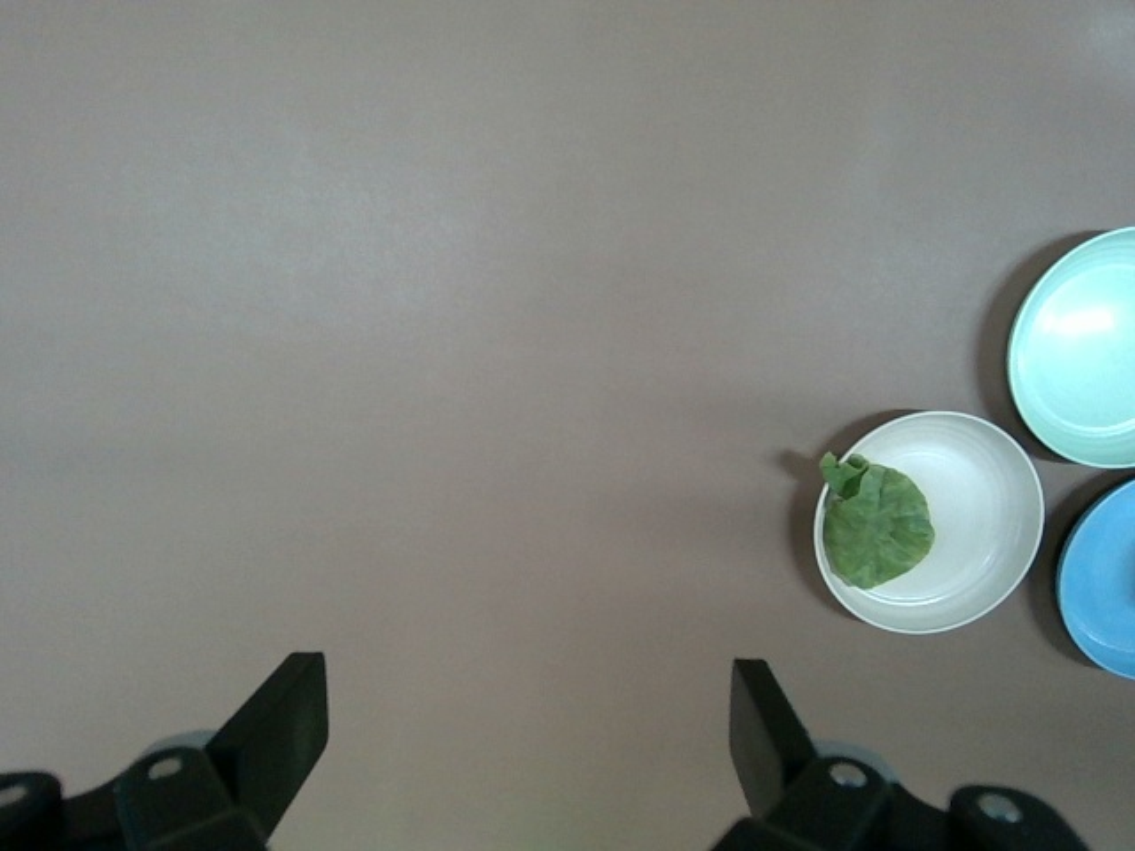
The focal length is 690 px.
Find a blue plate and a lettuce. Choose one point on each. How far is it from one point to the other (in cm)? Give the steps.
Blue plate: at (1096, 562), depth ~ 59.8 cm
Lettuce: at (876, 518), depth ~ 57.7 cm
Offset across the image ~ 20.8 cm
Depth offset = 59.8 - 57.7 = 2.1 cm
Straight-line distance = sqrt(offset across the image**2 + depth offset**2) = sqrt(20.8**2 + 2.1**2) = 20.9 cm
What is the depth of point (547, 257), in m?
0.564
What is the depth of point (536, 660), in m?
0.624
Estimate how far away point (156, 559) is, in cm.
60.4
